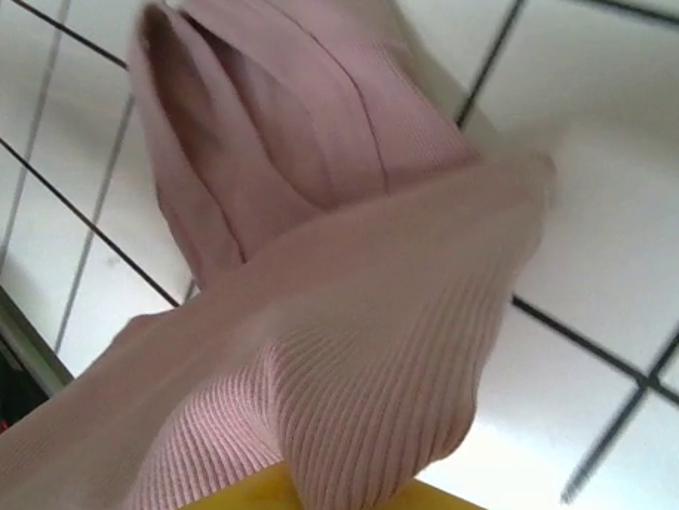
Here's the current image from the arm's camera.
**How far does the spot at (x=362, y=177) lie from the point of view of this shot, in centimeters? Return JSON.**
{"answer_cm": 24.7}

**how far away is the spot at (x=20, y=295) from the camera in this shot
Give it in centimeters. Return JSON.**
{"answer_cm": 42.0}

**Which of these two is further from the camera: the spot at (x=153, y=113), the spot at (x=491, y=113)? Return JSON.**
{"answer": "spot at (x=153, y=113)"}

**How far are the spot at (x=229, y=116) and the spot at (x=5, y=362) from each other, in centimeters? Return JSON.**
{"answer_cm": 27.4}

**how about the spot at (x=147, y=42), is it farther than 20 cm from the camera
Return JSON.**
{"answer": true}

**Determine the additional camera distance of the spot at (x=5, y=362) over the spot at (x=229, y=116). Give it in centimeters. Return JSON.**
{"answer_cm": 12.4}

